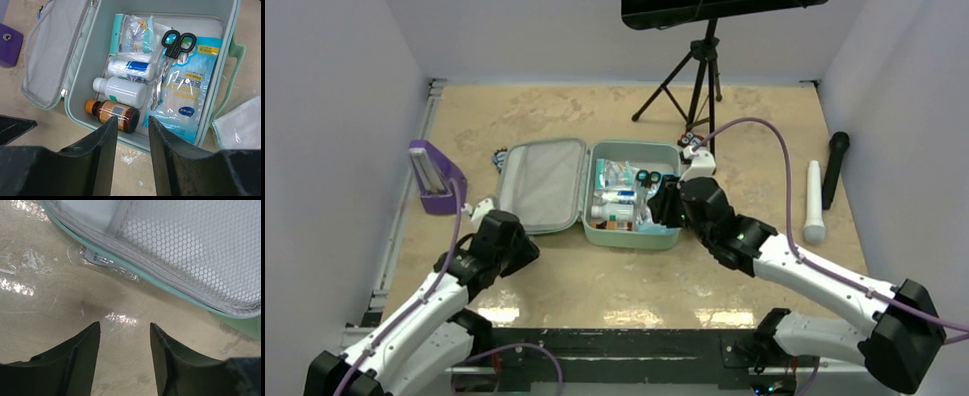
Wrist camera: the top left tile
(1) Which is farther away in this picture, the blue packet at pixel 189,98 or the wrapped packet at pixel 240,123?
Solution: The blue packet
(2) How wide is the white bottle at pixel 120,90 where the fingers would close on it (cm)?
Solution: 3.9 cm
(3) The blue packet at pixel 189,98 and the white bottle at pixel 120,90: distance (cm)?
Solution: 11.5 cm
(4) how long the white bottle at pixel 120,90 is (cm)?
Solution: 10.4 cm
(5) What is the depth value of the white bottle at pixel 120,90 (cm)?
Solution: 27.6 cm
